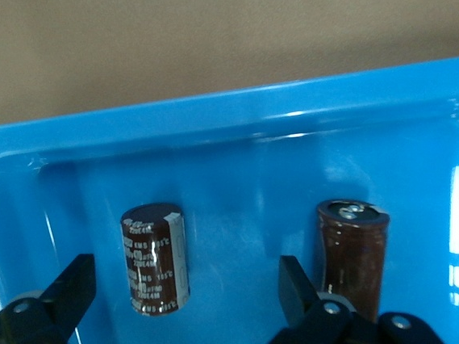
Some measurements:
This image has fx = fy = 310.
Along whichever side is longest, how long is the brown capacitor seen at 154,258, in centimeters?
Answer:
approximately 5.3 cm
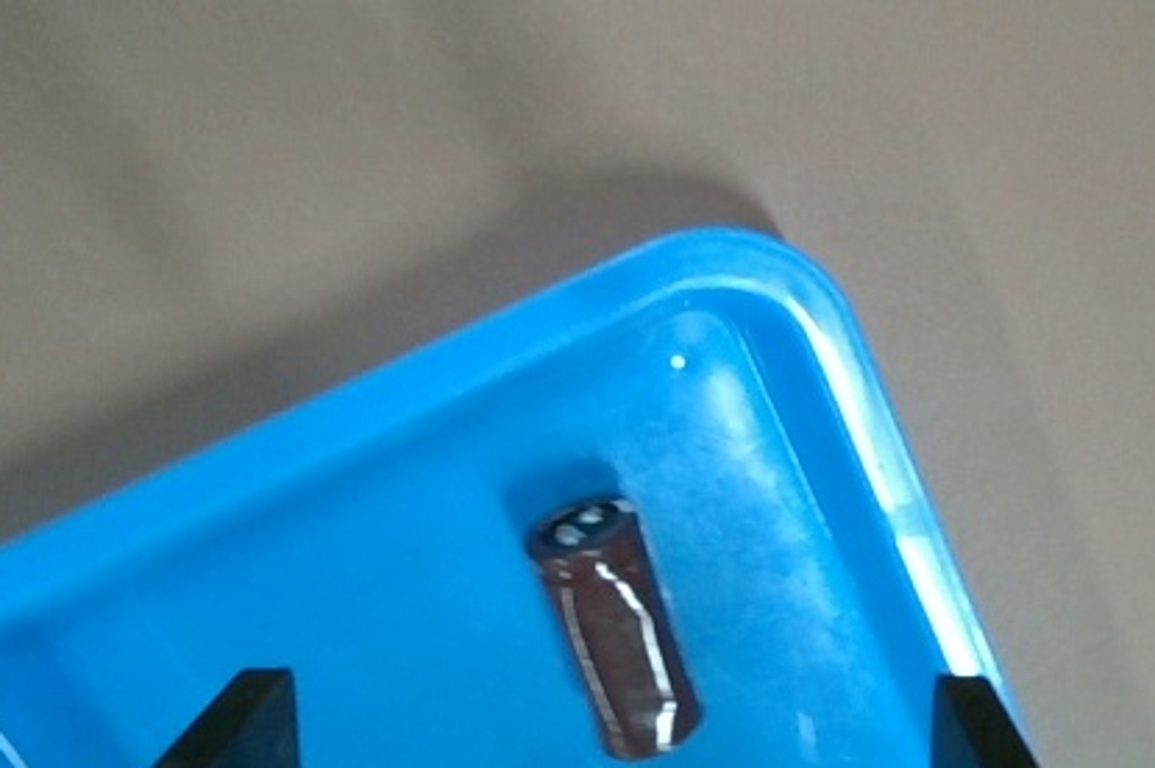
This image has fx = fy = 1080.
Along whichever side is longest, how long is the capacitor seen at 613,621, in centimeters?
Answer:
approximately 6.5 cm
